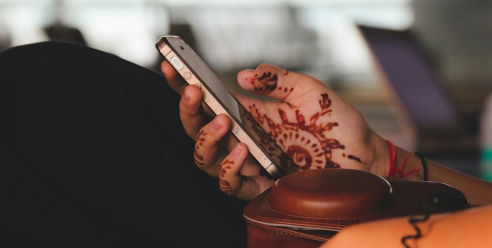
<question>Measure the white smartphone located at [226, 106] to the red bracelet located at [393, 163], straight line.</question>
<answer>138 mm</answer>
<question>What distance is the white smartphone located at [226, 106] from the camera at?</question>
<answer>399 mm</answer>
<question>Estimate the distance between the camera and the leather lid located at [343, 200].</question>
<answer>301 mm</answer>
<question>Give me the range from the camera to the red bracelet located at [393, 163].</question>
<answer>449 mm</answer>
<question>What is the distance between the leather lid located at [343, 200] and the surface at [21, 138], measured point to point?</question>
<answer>204 mm</answer>
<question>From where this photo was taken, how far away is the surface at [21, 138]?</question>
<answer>377 mm</answer>
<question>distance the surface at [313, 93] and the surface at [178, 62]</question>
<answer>107 mm</answer>
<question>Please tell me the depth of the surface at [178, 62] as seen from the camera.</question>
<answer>391 mm</answer>
